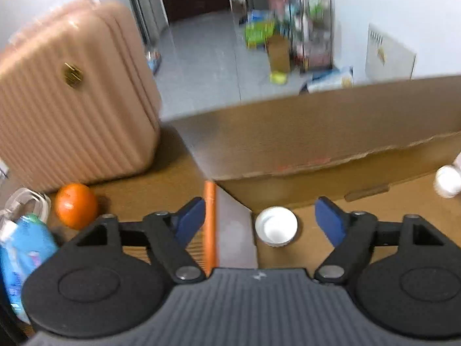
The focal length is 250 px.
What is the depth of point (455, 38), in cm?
61.1
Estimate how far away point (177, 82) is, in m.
2.203
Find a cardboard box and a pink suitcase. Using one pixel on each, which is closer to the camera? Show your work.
Cardboard box: at (277, 45), depth ~ 183.2 cm
Pink suitcase: at (81, 97), depth ~ 21.9 cm
Comparison: 21.9 < 183.2
Closer: pink suitcase
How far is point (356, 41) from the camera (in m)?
1.402
